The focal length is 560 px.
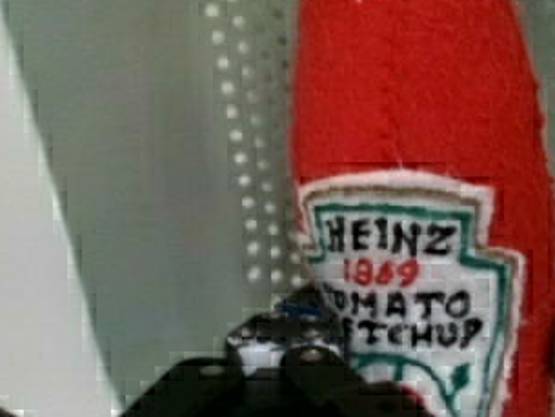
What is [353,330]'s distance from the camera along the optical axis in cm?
12.9

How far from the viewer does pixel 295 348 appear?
112 millimetres

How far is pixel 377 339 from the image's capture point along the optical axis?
0.420 feet

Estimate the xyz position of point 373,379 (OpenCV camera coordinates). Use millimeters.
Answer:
(23, 40, 131)

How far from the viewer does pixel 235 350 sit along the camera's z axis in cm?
11.9

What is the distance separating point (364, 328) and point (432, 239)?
0.026 meters

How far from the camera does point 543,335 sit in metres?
0.134

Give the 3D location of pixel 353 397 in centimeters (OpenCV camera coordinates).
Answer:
(1.2, 2.9, 8.7)

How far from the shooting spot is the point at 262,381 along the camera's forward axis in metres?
0.109

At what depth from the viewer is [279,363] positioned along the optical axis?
113 mm

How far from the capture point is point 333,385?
98 mm

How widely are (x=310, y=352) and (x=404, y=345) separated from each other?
29mm

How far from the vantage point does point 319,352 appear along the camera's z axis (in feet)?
0.360

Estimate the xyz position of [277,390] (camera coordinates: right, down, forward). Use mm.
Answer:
(0, 34, 107)
